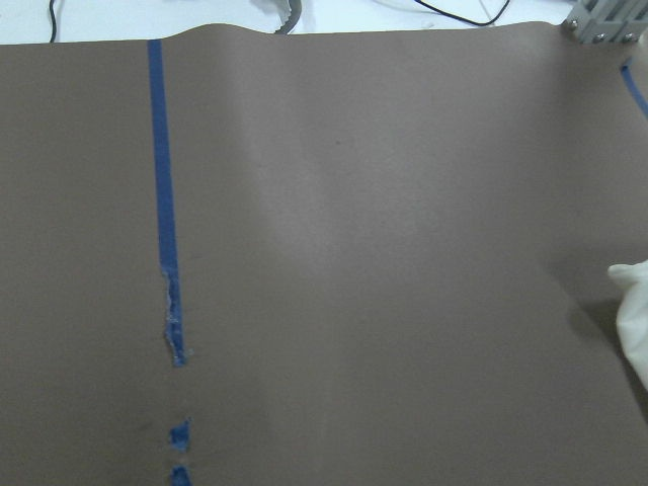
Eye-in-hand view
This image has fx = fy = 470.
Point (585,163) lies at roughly 36.2 cm from the camera.
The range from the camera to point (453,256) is 30.5 cm.
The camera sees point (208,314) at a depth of 26.4 cm.
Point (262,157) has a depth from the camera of 32.2 cm.
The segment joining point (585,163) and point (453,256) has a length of 14.9 cm.
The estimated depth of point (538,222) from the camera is 32.8 cm.
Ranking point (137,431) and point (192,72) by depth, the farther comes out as point (192,72).
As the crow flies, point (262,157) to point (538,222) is 19.6 cm.
